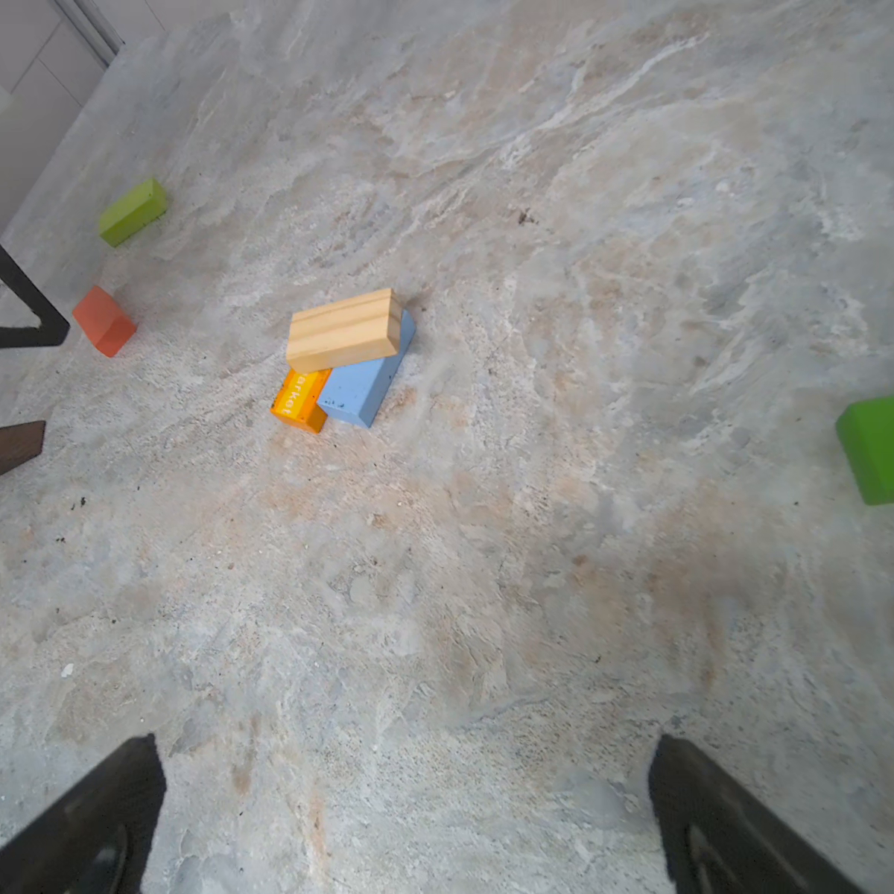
Question: To keep the orange lettered block at <302, 399> in view, which half of the photo should you cover, the right or left?
(A) left (B) right
Answer: B

Question: Which vertical edge of the frame is not the closest one to the orange lettered block at <302, 399>, left or right?
(A) right (B) left
Answer: A

